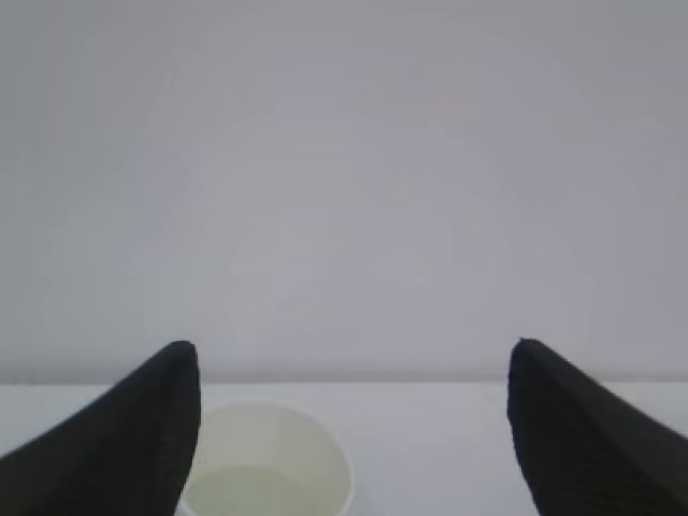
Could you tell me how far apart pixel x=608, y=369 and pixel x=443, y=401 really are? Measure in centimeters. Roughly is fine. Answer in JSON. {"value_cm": 22}
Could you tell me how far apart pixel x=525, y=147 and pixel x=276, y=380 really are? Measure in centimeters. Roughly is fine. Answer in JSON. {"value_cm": 31}
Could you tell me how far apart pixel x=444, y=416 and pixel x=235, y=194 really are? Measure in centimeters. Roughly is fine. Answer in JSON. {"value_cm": 28}
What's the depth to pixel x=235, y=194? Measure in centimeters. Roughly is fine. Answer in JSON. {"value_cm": 42}
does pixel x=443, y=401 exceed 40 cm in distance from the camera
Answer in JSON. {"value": true}
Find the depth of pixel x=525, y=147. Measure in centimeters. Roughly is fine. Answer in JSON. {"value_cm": 46}
